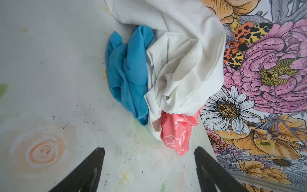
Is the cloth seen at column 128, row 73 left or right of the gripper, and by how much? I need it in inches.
left by 1.4 inches
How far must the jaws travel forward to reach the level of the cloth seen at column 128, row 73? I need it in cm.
12.2 centimetres
